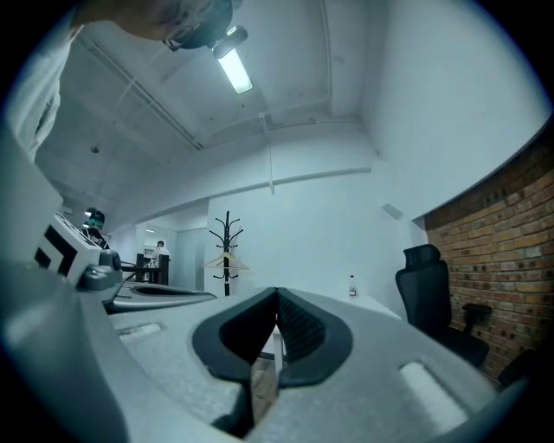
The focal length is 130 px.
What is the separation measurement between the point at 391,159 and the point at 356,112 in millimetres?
1148

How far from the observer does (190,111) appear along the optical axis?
5.368ft

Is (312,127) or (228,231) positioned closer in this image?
(228,231)

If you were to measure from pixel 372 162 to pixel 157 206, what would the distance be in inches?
156.35

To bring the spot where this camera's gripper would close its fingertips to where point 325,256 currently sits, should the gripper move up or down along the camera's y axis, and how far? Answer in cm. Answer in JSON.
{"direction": "down", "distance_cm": 33.7}

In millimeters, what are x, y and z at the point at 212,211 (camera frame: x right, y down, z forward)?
(-991, -118, 1863)

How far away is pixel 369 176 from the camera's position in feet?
4.652

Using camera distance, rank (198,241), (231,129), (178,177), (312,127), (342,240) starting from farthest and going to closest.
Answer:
(198,241) → (178,177) → (231,129) → (312,127) → (342,240)

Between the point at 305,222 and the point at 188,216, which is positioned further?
the point at 188,216

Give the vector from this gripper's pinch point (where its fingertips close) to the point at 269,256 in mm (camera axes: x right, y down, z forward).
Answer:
(-85, 370, 1339)

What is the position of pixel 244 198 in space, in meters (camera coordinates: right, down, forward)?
(-0.462, -0.289, 1.774)

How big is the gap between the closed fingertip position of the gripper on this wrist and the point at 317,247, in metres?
1.333

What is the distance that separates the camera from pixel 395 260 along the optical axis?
42.25 inches

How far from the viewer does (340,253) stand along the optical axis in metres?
1.263

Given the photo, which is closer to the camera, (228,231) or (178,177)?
(228,231)

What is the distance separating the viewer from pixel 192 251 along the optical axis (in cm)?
303.0

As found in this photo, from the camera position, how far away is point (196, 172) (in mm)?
2162

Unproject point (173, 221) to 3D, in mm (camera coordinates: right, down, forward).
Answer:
(-3160, 80, 3354)

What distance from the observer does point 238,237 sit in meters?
1.620

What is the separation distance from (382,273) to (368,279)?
166 millimetres

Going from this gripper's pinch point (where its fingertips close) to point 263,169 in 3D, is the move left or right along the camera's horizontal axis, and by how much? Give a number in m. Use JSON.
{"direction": "left", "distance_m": 0.192}

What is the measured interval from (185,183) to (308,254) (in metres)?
2.488

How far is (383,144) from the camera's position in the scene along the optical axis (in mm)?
1241

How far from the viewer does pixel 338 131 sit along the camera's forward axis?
1.654 metres

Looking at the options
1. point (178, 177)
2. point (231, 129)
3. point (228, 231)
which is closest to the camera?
point (228, 231)

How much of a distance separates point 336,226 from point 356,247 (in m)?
0.313

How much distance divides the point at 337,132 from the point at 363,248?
1665 mm
